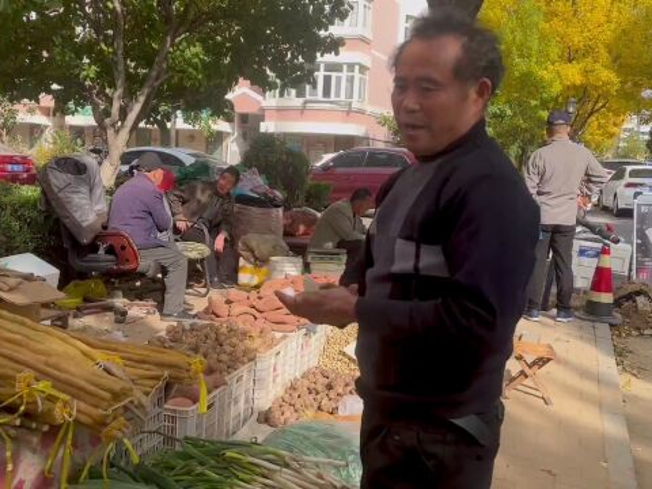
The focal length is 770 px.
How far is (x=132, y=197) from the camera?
7.09 meters

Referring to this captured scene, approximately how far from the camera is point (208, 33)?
10698 mm

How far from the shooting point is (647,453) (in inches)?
213

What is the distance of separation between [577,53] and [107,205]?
1763 cm

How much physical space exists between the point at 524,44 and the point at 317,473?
1804 cm

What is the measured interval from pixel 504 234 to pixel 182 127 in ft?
146

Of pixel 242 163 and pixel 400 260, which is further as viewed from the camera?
pixel 242 163

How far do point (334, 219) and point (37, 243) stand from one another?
10.5ft

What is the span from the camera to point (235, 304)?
20.9 ft

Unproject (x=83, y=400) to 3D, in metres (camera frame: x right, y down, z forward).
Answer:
(-0.82, 0.53, 2.58)

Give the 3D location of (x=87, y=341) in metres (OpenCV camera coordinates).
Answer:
(-0.99, 0.40, 3.18)

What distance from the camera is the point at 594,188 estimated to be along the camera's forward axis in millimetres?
8815

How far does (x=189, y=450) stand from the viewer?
3.52m

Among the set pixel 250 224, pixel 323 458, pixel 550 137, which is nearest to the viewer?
pixel 323 458

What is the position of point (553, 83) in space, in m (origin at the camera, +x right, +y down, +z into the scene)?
(6.06, -4.29, 20.92)

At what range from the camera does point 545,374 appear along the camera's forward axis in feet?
21.8

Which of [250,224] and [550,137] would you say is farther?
[250,224]

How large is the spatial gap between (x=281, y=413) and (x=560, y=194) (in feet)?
14.7

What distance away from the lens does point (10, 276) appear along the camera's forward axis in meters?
3.71

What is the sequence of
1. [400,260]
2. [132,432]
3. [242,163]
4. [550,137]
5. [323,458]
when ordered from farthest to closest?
1. [242,163]
2. [550,137]
3. [323,458]
4. [132,432]
5. [400,260]

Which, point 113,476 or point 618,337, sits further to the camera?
point 618,337

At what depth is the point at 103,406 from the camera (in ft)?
8.53

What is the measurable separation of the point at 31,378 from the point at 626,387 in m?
5.75
